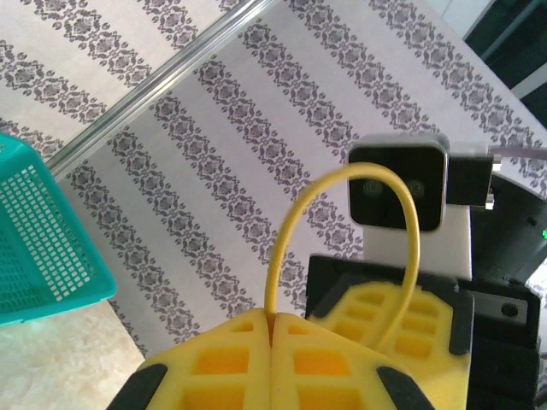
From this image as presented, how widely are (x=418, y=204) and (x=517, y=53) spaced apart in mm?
2876

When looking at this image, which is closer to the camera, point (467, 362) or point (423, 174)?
point (467, 362)

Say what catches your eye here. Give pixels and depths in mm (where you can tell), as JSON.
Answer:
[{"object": "yellow cable", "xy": [291, 231]}, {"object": "teal basket", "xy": [43, 248], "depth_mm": 591}]

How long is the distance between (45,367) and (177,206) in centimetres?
39.1

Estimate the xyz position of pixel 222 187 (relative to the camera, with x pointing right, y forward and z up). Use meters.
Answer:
(-0.102, 0.763, 0.046)

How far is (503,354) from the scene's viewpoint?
14.1 centimetres

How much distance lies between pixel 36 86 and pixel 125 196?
0.282 meters

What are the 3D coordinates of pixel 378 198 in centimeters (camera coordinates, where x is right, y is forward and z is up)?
(5.1, 15.5, 0.4)

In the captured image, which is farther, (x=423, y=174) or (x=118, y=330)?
(x=118, y=330)

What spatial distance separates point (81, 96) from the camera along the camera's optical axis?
2.276ft

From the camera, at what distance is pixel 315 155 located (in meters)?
0.738

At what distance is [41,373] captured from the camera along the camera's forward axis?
479 millimetres

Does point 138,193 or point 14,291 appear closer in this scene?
point 14,291

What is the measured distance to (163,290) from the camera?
766 mm

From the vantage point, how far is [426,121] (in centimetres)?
70.7

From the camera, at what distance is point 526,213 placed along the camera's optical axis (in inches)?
7.74

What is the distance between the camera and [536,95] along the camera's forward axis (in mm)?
2175

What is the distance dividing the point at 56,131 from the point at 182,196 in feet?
1.007
